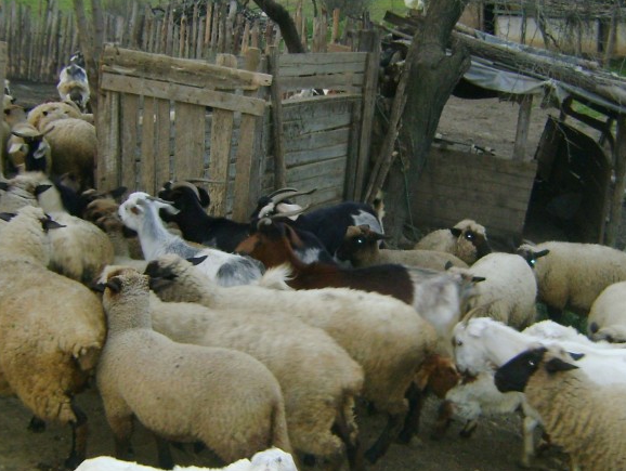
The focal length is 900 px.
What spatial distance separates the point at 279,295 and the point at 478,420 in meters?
2.13

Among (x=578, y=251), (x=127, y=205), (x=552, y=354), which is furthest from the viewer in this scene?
(x=578, y=251)

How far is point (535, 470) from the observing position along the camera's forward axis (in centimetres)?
646

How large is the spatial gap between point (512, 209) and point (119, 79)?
5.72 m

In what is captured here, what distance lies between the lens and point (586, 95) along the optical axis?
1087cm

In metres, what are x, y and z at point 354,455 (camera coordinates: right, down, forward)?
(0.27, 1.42, 5.74)

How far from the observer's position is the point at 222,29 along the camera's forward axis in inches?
605

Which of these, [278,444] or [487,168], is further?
[487,168]

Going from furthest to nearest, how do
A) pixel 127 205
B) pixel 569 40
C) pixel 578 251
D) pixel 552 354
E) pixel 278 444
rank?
1. pixel 569 40
2. pixel 578 251
3. pixel 127 205
4. pixel 552 354
5. pixel 278 444

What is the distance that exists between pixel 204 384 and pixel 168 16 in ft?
35.9

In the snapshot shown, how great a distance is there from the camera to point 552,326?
7052 mm

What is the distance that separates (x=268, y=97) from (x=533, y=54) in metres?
4.75

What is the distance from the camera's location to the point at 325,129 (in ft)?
32.3

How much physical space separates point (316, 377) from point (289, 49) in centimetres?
845

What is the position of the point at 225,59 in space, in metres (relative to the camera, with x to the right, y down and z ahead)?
(-0.84, -1.71, 8.81)

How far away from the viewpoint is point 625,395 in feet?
18.7

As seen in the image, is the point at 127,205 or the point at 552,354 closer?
the point at 552,354

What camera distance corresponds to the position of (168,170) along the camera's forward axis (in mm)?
8490

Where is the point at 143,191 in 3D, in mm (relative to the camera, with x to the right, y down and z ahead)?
(-1579, -410, 8440)

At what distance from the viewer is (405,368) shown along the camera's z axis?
6.04 metres

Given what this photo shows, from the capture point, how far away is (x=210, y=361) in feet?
16.6

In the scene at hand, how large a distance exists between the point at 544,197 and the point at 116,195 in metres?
8.06

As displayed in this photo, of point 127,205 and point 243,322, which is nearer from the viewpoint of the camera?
point 243,322
